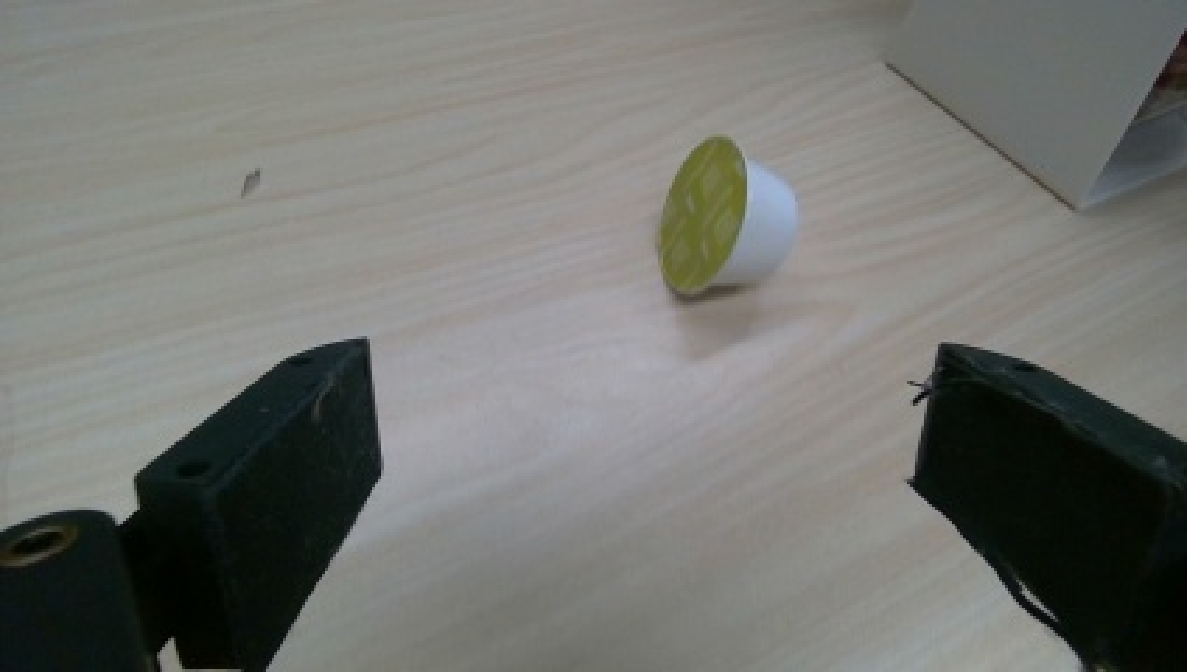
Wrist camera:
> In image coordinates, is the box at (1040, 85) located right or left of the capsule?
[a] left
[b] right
b
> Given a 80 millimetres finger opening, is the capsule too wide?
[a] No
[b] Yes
a
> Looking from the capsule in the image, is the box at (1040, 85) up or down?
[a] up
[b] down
a
